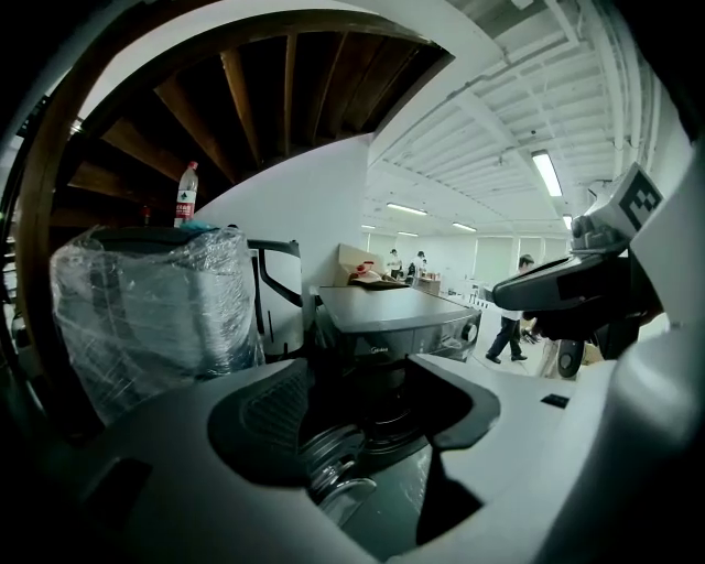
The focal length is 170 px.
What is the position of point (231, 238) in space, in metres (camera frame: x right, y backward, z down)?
(-0.326, -0.385, -0.109)

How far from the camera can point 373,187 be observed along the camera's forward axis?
11.085 ft

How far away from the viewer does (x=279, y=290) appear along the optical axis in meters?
1.079

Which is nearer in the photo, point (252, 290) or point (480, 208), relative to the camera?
point (252, 290)

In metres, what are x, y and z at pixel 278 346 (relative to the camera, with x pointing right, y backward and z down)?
(-0.536, -1.085, 0.485)

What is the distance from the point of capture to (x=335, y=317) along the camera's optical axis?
17.97 inches

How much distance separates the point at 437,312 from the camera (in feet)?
1.783

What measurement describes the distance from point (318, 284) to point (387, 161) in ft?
7.297

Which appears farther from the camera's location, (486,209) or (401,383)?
(486,209)

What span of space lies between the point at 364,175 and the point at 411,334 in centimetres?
185.3

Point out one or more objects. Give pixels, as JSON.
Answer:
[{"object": "bottle", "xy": [184, 194]}]

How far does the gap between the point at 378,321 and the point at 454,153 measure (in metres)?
2.633

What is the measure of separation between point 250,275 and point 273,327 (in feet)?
2.073

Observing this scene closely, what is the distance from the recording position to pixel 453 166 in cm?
208.8

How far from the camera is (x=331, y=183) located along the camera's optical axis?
1.567 meters

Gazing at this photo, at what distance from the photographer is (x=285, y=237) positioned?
4.900ft

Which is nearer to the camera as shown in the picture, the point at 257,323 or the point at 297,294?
the point at 257,323

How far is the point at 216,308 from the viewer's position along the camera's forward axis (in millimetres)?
323
